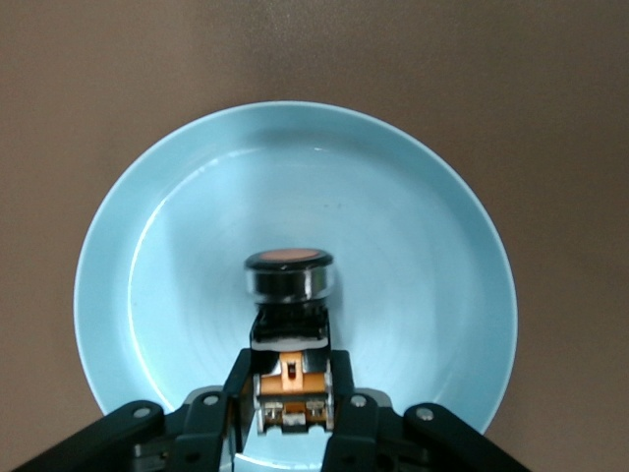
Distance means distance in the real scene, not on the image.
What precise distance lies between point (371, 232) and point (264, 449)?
11.6 cm

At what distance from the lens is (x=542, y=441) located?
0.178 meters

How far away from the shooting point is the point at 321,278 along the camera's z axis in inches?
5.50

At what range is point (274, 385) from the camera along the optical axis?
0.138 metres

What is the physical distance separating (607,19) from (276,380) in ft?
0.620

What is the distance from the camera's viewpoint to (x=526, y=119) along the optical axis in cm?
15.7

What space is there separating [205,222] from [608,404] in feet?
0.656

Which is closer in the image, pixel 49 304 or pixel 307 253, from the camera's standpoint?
pixel 307 253

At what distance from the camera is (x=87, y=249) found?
6.23 inches

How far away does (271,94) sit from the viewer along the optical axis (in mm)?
163

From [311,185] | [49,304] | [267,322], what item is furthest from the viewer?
[49,304]

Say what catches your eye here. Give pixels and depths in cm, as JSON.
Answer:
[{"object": "orange switch", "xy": [289, 281], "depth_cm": 13.5}, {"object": "pale blue plate", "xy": [412, 226], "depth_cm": 16.1}]

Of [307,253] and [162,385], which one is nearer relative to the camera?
[307,253]

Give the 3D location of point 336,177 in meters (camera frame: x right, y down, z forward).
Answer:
(0.008, -0.026, 0.159)

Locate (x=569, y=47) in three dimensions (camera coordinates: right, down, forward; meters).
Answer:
(0.101, -0.077, 0.152)

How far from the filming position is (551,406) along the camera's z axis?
175mm

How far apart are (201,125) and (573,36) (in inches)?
5.99

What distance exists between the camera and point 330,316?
17.0 centimetres
